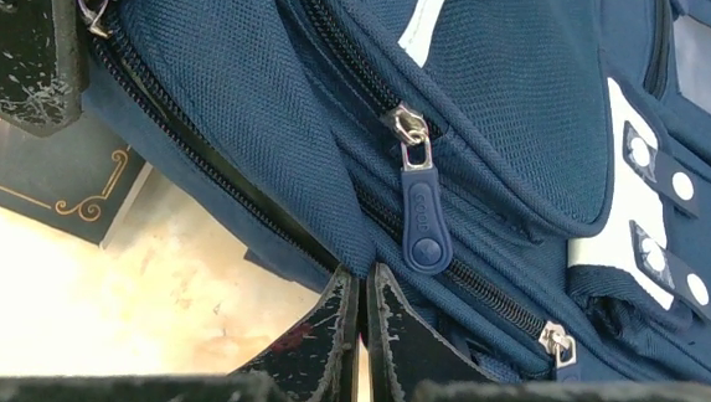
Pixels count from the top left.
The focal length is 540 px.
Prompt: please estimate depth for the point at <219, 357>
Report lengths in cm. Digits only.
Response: 24.8

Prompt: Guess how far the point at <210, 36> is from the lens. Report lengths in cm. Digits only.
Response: 11.7

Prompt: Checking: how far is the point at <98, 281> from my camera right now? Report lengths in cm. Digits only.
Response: 24.3

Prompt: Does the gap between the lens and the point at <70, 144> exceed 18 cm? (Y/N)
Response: Y.

